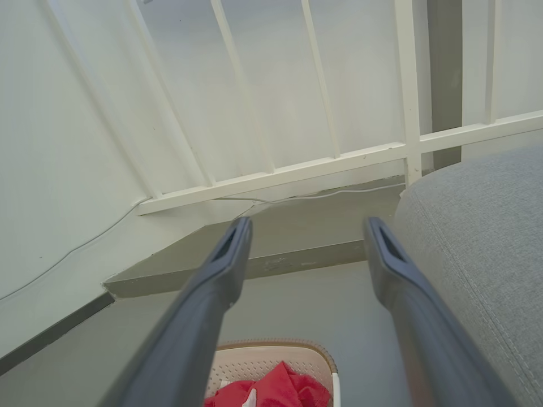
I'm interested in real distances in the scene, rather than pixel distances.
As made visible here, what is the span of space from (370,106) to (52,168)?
971mm

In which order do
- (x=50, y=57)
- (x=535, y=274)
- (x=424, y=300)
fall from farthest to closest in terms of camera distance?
(x=50, y=57) → (x=535, y=274) → (x=424, y=300)

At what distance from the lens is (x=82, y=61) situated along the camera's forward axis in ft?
2.471

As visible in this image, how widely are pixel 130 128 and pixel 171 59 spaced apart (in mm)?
260

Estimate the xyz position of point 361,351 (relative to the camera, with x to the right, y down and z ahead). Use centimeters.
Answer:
(17.8, 29.7, 53.3)

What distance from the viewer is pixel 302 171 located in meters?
0.794

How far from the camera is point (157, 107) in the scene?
35.44 inches

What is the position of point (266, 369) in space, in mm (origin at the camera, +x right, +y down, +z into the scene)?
(-9, 300, 497)

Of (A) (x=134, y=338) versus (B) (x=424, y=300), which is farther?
(A) (x=134, y=338)

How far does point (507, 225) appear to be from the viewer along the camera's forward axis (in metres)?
0.258

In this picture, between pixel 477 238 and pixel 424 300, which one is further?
pixel 477 238

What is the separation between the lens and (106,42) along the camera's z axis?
787mm

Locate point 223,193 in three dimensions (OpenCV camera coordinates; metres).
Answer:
(-0.149, -0.030, 0.867)

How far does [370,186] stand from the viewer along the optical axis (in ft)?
3.117

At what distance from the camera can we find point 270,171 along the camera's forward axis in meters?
0.822

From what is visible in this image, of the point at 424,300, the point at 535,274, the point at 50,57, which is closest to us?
the point at 424,300

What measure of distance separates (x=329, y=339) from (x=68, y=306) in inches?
32.26

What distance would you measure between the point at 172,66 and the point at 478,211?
95.2 cm

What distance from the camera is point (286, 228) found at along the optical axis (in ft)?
2.907

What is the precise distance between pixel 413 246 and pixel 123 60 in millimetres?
909

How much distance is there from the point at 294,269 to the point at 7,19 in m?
0.962

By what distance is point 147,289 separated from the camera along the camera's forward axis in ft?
3.034

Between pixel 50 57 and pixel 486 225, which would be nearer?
pixel 486 225
